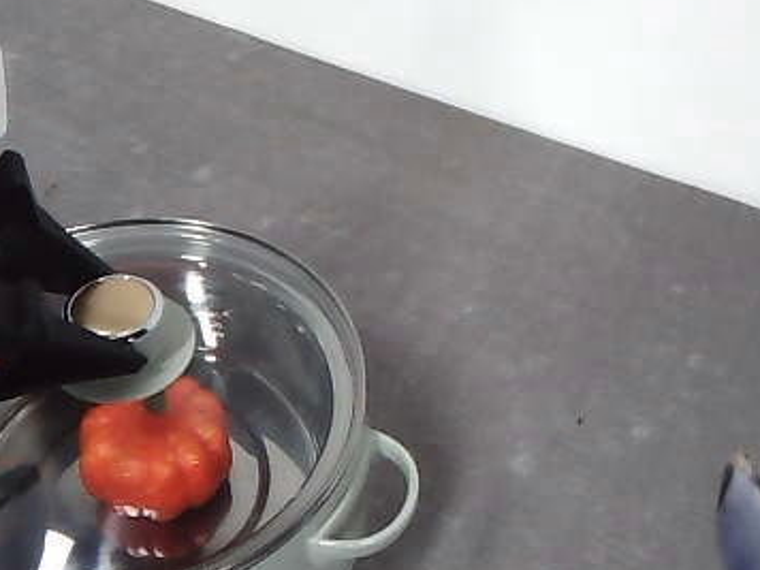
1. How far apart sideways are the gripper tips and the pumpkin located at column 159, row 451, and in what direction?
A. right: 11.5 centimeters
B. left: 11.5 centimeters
B
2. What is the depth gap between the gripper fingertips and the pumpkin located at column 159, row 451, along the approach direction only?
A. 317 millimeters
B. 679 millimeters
A
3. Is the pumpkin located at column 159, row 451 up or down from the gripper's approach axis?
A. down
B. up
A
